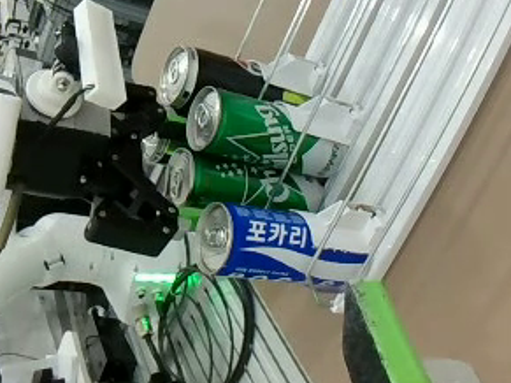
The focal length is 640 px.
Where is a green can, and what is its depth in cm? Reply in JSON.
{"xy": [250, 130], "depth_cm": 49.1}
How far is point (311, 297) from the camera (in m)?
0.558
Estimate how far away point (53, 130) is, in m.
0.417
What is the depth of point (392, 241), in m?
0.472
